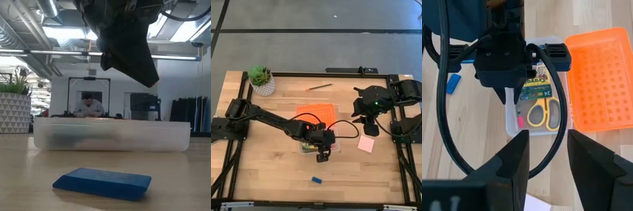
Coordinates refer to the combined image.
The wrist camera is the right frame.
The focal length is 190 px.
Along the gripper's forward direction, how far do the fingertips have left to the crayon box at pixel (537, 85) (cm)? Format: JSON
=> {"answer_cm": 28.2}
